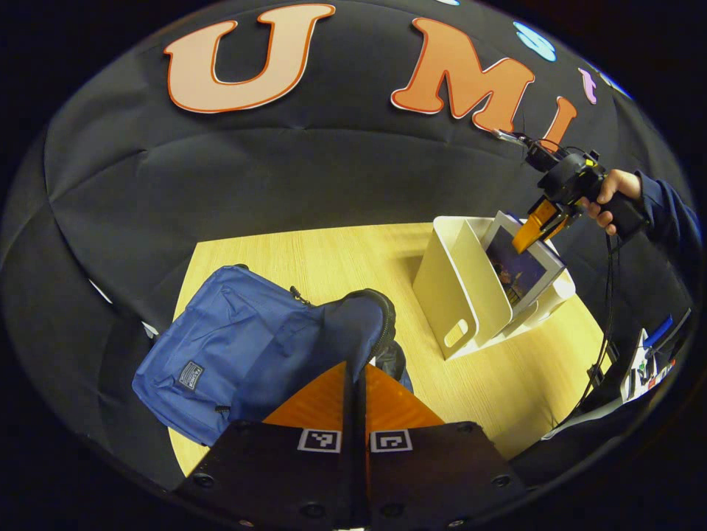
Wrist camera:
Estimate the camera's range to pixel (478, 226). 18.3in
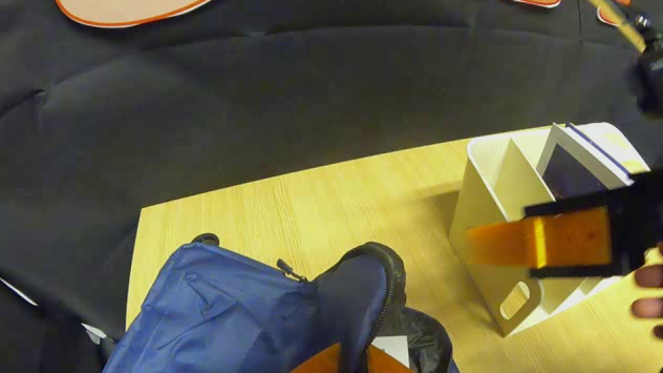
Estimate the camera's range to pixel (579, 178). 14.3in
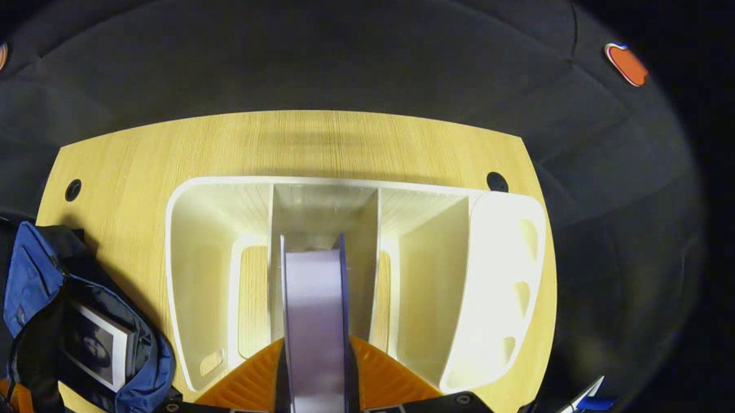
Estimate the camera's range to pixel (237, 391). 2.7in
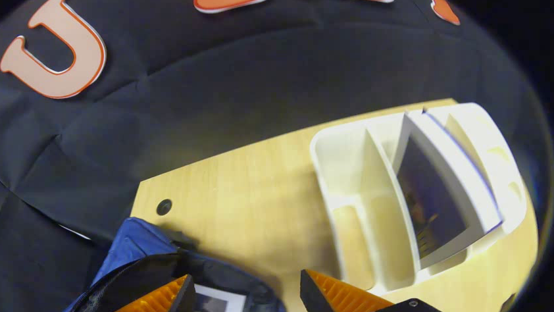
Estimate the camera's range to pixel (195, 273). 11.0in
